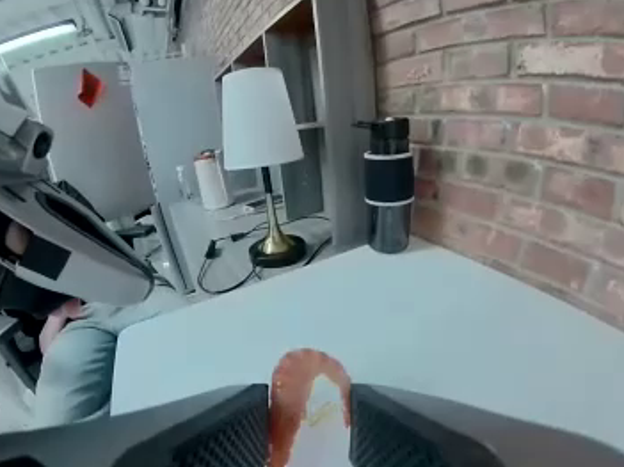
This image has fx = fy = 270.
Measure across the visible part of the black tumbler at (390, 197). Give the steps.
Real size ≈ 23.9 cm
Edges: (382, 120), (396, 251)
Size in pixels = sqrt((396 - 382)^2 + (251 - 120)^2) = 132 px
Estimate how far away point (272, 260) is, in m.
0.550
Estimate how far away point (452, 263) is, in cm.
45.8
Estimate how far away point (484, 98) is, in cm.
34.3
